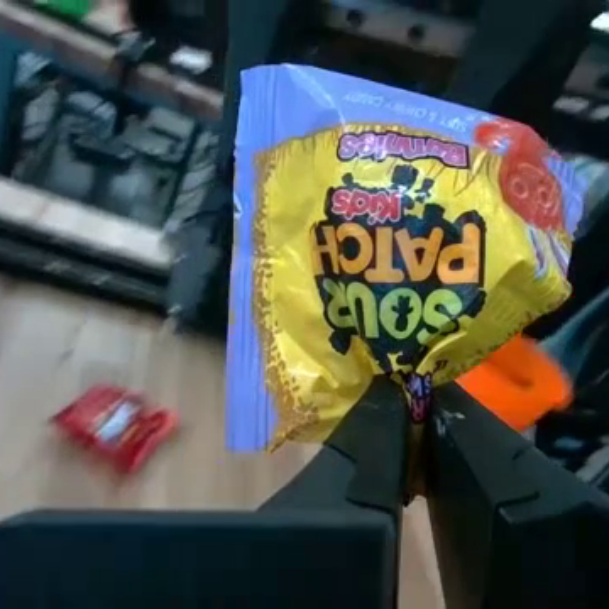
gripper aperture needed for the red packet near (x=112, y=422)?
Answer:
69 mm
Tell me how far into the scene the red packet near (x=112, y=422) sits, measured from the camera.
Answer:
411 mm
